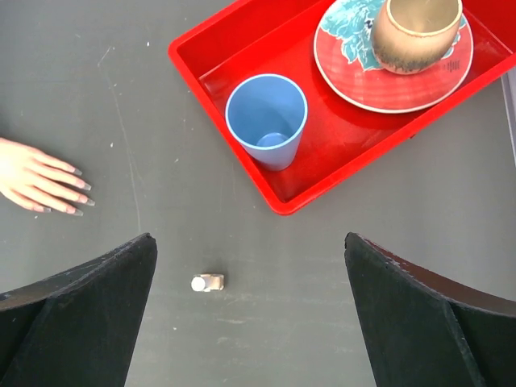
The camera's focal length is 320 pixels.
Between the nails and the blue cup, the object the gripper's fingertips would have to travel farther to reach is the nails.
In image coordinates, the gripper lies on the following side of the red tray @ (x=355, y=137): left.
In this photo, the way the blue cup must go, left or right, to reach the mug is right.
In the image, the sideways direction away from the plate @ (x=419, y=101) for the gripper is left.
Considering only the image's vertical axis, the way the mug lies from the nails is up.
